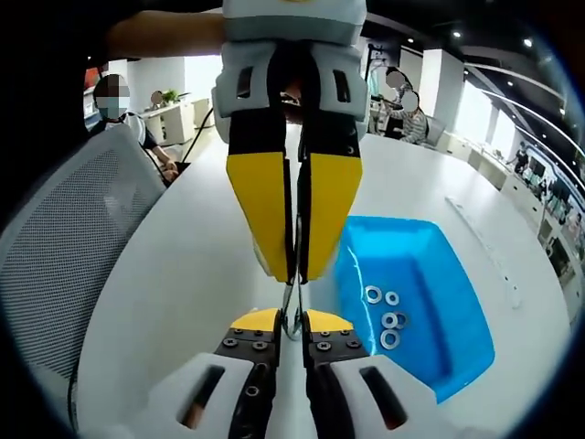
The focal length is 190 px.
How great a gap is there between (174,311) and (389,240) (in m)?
0.22

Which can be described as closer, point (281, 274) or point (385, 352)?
point (281, 274)

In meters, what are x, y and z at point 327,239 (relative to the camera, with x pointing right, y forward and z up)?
(0.012, 0.068, -0.005)

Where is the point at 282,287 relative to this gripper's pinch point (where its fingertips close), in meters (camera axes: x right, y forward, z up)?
(-0.014, 0.046, 0.003)

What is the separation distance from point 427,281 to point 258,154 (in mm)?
209

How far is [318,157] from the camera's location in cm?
6.8

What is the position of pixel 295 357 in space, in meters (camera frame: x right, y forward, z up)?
(0.002, 0.123, -0.102)

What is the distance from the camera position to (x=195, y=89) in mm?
3142

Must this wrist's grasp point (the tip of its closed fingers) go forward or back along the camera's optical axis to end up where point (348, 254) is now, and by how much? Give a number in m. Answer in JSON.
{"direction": "forward", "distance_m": 0.019}

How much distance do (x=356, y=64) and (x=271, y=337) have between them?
148 millimetres

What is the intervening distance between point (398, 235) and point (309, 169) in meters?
0.15

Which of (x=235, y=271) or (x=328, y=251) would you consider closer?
(x=328, y=251)

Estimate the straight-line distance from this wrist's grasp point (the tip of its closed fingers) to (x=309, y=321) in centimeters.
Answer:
3.4

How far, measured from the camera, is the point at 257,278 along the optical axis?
0.579ft

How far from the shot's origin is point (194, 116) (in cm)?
318.6

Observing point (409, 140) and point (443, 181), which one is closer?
point (443, 181)

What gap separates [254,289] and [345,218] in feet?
0.42

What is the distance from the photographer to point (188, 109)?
263.2 centimetres

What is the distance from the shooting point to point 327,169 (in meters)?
0.07

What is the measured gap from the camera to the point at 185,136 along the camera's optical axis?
8.993 feet

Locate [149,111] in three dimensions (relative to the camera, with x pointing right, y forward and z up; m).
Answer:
(-2.719, 2.414, 2.124)

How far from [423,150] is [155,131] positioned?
372.8 cm

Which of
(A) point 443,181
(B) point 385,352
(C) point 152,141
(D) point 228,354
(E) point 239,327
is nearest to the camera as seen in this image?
(D) point 228,354

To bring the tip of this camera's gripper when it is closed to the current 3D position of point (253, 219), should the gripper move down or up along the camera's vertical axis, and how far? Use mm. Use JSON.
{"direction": "up", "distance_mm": 63}

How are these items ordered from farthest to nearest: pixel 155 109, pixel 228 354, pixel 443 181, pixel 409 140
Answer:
pixel 155 109 → pixel 409 140 → pixel 443 181 → pixel 228 354

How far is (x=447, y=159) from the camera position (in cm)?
61.4

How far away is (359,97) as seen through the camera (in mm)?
74
